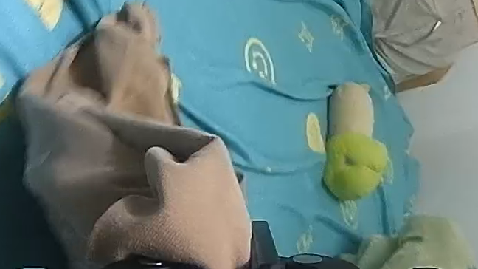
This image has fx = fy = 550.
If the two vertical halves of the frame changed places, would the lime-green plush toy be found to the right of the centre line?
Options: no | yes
no
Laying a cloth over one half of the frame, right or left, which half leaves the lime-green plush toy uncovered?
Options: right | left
left
